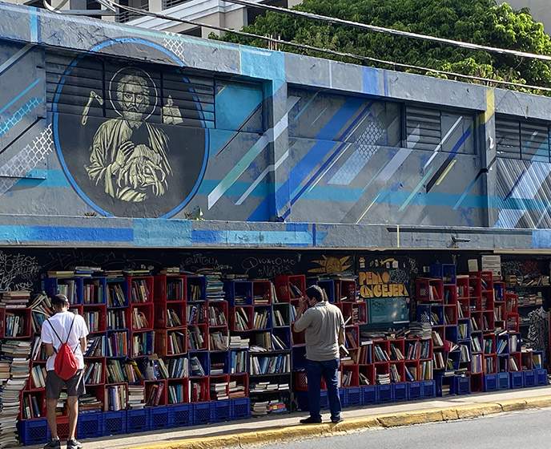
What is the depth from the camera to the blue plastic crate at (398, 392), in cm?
1502.3
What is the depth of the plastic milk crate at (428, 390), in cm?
1544.5
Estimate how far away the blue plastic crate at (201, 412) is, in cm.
1266.4
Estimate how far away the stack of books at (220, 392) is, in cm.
1296.1
